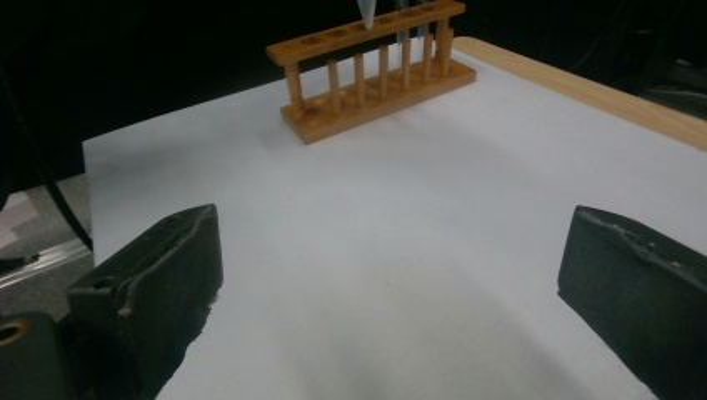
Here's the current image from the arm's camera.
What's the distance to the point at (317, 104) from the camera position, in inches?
16.4
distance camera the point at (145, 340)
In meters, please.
0.062
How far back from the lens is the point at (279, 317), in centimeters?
23.9
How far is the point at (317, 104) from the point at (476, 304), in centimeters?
28.2
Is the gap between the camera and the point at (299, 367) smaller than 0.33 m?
Yes
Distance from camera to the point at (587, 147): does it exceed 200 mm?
Yes
